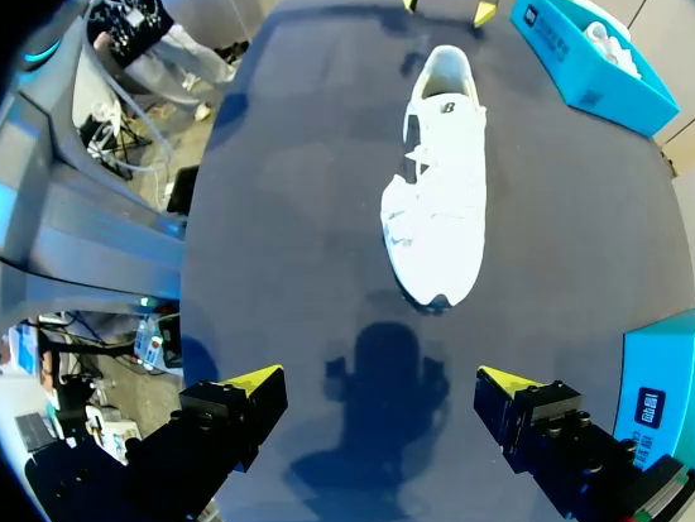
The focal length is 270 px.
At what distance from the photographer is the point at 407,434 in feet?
0.820

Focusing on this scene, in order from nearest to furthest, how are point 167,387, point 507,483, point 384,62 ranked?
point 507,483, point 384,62, point 167,387

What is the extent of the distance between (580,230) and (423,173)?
249mm

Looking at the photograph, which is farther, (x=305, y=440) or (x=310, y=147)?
(x=310, y=147)

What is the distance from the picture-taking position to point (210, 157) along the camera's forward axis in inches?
14.76

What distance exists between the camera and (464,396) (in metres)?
0.249

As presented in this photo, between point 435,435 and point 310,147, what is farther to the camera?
point 310,147

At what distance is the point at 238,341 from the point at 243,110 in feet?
1.223

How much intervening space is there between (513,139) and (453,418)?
38.2 centimetres

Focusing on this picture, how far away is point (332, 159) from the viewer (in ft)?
1.091

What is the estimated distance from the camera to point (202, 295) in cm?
32.5

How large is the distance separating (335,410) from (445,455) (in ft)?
0.472

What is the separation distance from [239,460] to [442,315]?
0.252 metres

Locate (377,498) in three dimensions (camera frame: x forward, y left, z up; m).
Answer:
(0.235, -0.025, -0.299)

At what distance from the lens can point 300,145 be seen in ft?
1.136

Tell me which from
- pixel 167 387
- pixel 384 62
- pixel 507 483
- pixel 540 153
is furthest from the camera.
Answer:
pixel 167 387

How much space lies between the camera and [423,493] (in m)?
0.227

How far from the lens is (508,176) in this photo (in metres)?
0.291

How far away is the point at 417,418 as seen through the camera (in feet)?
0.828

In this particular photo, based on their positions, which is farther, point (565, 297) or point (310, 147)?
point (310, 147)

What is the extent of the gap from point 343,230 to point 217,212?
0.189 metres

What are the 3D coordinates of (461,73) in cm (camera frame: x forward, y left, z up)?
(22.7, -12.0, 21.6)

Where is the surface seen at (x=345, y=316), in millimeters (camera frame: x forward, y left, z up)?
(289, 3, -61)
